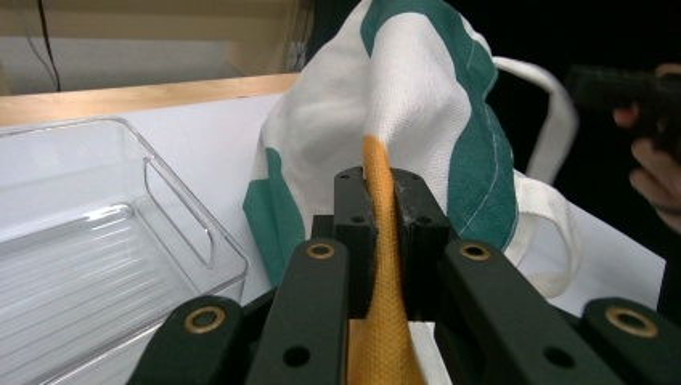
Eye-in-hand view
In camera coordinates, pixel [489, 223] has a depth of 0.16 meters.
In camera coordinates, pixel [199, 64] has a depth of 2.17 meters.
In camera coordinates, pixel [106, 32] has a depth of 1.29 meters.
